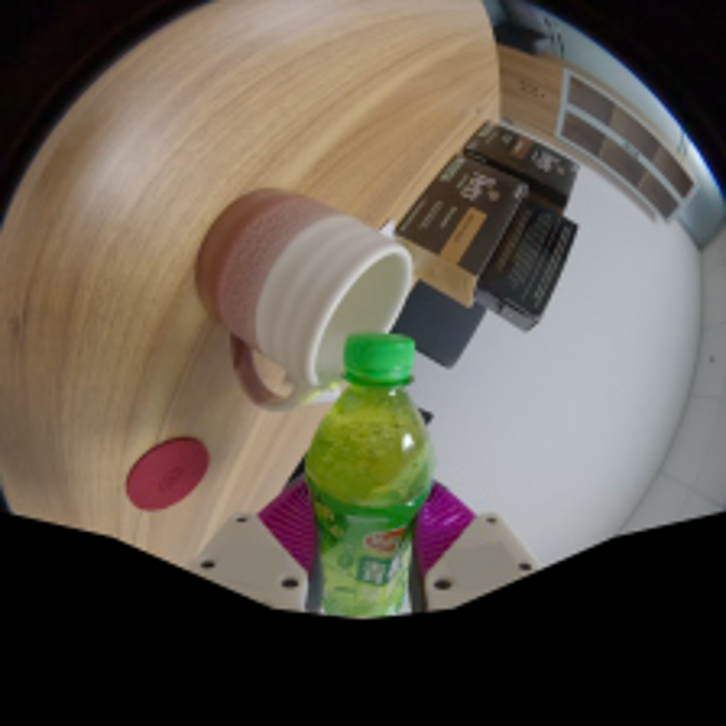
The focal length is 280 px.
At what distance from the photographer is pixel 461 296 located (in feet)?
0.979

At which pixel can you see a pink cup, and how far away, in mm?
(299, 270), 95 mm

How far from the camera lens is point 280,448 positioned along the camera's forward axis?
34.5 cm

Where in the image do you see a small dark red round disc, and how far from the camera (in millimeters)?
[163,478], 165 millimeters

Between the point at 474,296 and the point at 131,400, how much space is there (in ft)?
1.050

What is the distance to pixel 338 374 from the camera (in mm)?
139

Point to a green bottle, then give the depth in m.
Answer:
(371, 487), 0.090 m

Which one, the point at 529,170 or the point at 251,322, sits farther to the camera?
the point at 529,170

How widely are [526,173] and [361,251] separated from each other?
29.4 cm

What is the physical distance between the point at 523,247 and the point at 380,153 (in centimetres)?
15.9

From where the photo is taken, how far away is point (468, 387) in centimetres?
143.7

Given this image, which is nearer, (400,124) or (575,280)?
(400,124)

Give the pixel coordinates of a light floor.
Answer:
(601, 390)

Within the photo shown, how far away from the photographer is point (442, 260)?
248 mm

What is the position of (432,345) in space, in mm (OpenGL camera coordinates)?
(294, 71, -1207)

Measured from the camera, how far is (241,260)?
0.102m

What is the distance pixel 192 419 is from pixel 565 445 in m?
1.688

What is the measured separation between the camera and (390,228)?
0.252 m

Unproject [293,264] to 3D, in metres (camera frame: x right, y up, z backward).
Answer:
(-0.026, 0.035, -0.096)

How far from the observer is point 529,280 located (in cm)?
22.4

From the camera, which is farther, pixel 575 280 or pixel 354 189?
pixel 575 280
